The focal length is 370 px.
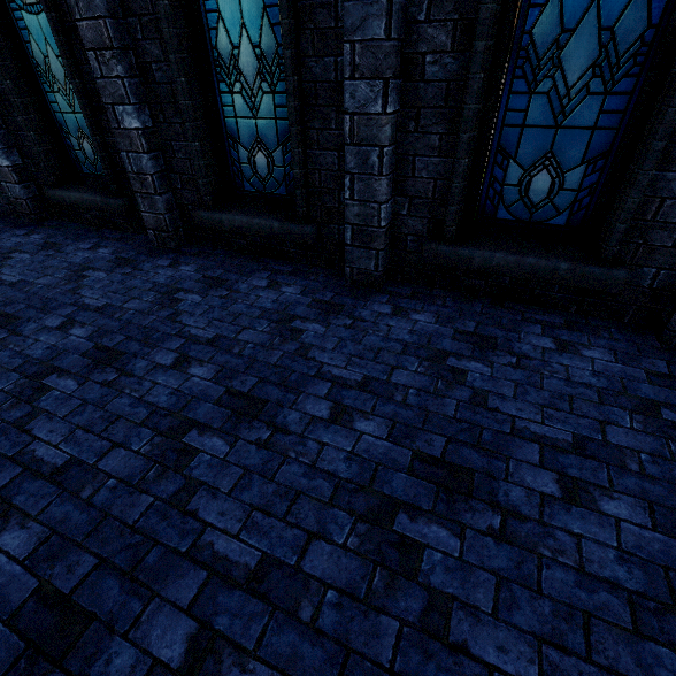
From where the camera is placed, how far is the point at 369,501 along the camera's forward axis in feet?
6.97

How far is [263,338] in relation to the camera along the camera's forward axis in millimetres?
3427

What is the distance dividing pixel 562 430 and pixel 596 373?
79 centimetres

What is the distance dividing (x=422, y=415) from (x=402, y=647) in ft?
4.46

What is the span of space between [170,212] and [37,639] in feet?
15.0

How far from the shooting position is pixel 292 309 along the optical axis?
3823 mm

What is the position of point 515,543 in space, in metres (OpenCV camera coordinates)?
(0.94, 1.08, 1.93)

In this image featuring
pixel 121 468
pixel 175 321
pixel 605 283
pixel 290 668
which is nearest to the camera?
pixel 290 668

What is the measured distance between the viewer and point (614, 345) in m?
3.26

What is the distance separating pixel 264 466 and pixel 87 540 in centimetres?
100

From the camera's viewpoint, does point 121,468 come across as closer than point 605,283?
Yes

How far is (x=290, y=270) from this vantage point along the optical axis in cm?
455

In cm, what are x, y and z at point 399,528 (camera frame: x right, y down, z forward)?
(34, 104, 200)

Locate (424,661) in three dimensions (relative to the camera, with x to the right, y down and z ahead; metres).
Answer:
(0.37, 1.38, 1.55)

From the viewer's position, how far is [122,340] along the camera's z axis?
3437 mm

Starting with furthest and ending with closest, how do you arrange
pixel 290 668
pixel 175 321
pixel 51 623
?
pixel 175 321
pixel 51 623
pixel 290 668

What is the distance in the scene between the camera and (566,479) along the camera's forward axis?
222 centimetres

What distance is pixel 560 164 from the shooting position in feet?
10.7

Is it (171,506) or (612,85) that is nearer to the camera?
(171,506)

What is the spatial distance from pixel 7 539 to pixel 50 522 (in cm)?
20

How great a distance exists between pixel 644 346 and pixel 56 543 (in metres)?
4.50

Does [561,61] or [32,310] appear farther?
[32,310]

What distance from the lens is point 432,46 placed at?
9.79 feet
